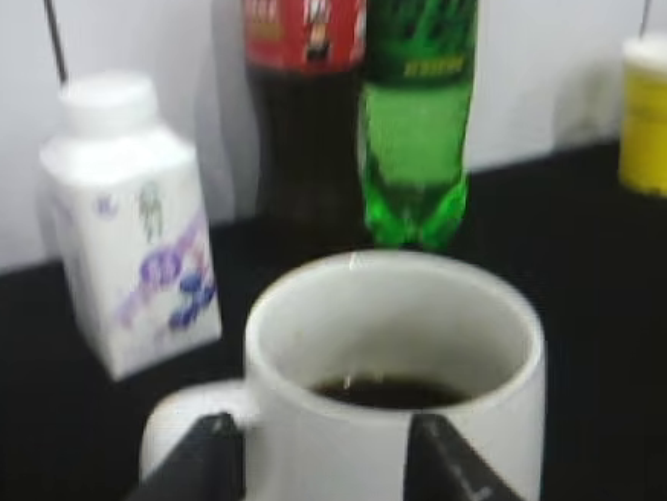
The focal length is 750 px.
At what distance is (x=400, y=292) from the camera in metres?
0.240

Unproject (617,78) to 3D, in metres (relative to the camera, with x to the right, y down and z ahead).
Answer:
(0.202, -0.122, 0.551)

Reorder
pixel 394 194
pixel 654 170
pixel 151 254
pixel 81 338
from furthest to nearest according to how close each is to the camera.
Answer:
pixel 654 170 > pixel 394 194 > pixel 81 338 > pixel 151 254

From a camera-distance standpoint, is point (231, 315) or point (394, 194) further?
point (394, 194)

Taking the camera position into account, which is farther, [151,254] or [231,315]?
[231,315]

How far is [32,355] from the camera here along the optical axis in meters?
0.335

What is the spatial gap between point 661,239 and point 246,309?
0.236 m

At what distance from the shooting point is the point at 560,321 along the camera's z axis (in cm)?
35.5

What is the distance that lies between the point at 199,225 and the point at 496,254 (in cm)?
17.5

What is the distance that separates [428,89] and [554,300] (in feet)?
0.396

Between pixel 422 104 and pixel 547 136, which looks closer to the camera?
pixel 422 104

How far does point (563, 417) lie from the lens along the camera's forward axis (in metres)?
0.294

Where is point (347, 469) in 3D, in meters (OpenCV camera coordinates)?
(0.003, 0.054, 0.184)

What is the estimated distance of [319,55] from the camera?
13.82 inches

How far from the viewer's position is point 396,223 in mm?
419

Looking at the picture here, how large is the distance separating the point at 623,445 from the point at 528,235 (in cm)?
17.2

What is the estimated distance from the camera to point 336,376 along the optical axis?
253 mm

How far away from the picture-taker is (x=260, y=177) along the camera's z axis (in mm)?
399

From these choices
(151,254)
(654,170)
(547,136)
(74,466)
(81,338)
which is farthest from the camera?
(547,136)

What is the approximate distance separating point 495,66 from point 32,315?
0.323 metres

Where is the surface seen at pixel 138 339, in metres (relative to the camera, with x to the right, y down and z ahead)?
(-0.084, 0.039, 0.321)

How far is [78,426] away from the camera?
11.49 inches

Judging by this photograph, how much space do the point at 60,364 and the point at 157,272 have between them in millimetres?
64
